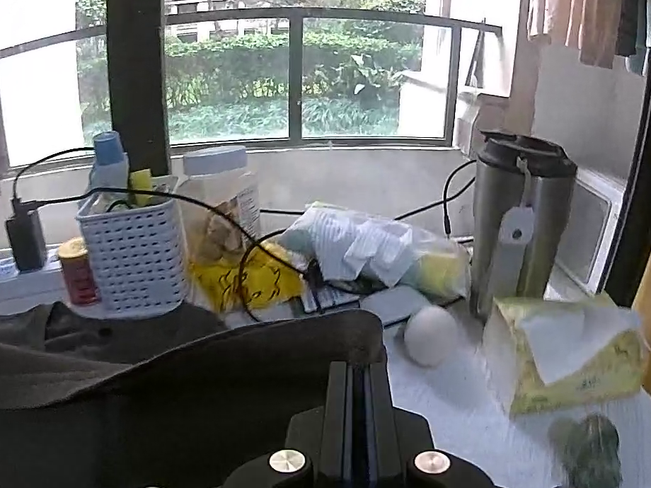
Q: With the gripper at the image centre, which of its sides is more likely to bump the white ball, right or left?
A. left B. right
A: B.
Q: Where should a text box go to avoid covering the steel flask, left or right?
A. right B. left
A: B.
